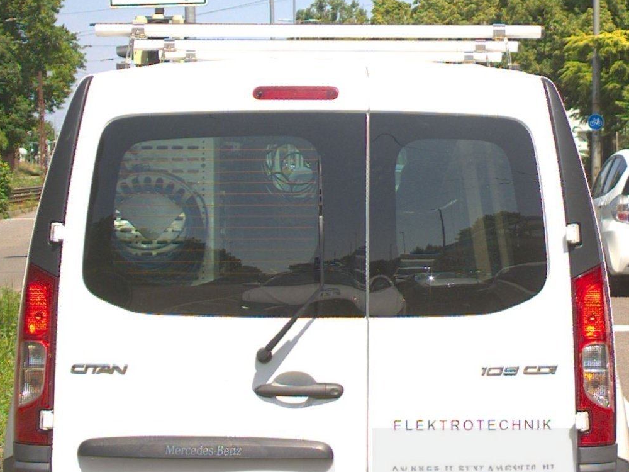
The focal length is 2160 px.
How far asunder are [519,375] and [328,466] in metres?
0.55

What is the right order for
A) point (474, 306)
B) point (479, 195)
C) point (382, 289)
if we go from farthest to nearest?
point (474, 306) > point (479, 195) > point (382, 289)

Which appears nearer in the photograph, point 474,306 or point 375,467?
point 375,467

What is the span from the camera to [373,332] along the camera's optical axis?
5.53 meters

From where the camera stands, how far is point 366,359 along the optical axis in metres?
5.62

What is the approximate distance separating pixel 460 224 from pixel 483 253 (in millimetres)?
625

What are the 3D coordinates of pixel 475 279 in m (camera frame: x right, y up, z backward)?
(0.42, -0.11, -5.58)

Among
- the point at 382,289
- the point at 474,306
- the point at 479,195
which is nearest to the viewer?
the point at 382,289

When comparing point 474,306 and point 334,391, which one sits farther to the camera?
point 474,306

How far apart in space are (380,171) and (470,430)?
0.71m

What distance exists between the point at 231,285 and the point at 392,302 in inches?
36.3

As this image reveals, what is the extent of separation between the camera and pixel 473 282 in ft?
20.4

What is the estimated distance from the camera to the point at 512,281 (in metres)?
5.89

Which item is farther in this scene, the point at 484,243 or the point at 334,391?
the point at 484,243

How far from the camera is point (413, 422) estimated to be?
564 cm

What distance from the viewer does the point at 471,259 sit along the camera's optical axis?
627 cm

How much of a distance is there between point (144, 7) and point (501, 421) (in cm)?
2101

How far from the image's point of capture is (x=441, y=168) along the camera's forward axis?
18.7 ft

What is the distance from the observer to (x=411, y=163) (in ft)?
18.7

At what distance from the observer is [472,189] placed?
6.15 m

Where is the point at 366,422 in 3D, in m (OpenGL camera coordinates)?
(0.14, -0.48, -5.64)

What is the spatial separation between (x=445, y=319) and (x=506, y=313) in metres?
0.17

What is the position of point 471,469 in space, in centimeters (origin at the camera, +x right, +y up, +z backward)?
(41, -60, -562)
